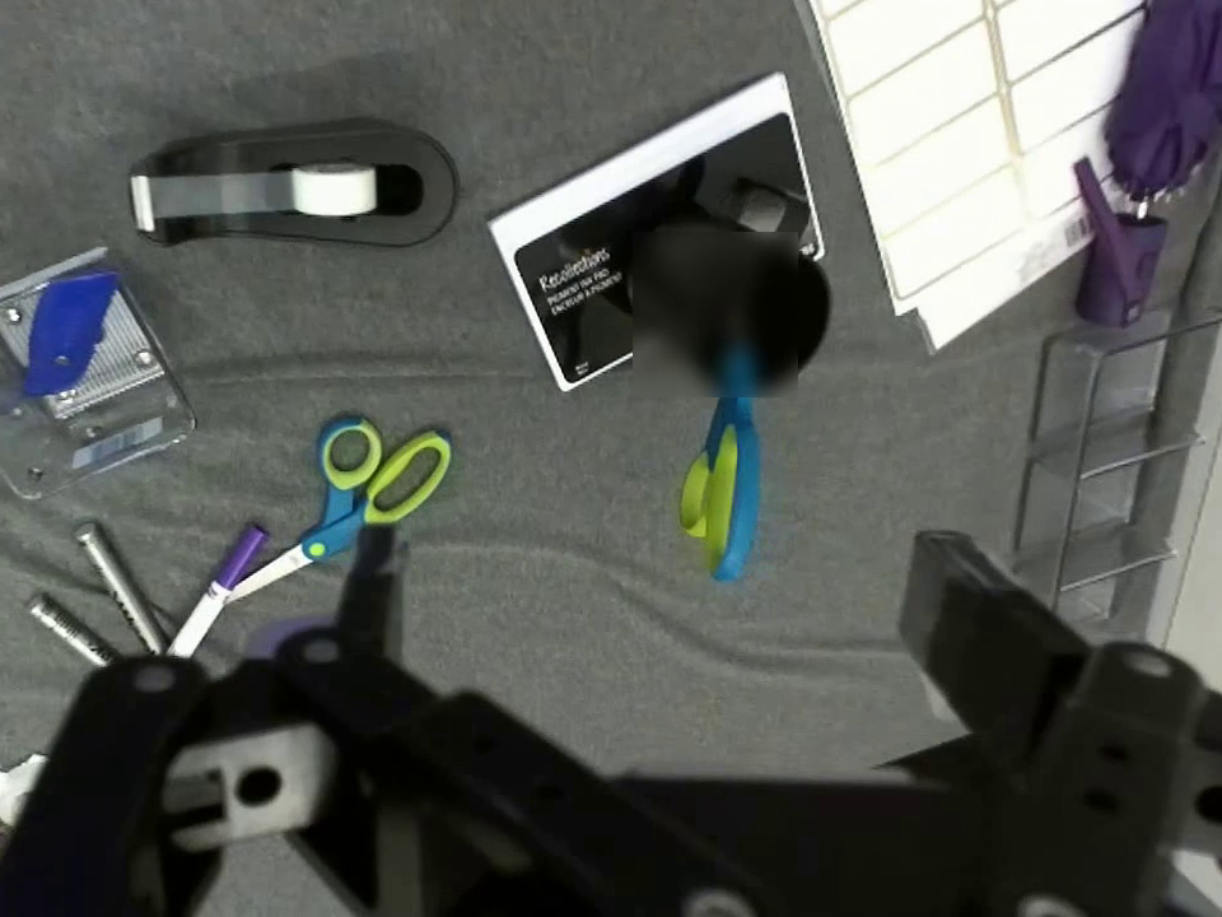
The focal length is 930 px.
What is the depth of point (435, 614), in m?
0.694
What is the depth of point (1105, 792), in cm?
8.6
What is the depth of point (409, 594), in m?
0.679
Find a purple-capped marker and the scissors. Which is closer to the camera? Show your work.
Purple-capped marker: pixel (252, 539), depth ≈ 61.9 cm
Scissors: pixel (722, 479), depth ≈ 50.6 cm
Depths: 50.6 < 61.9
Closer to the camera: scissors
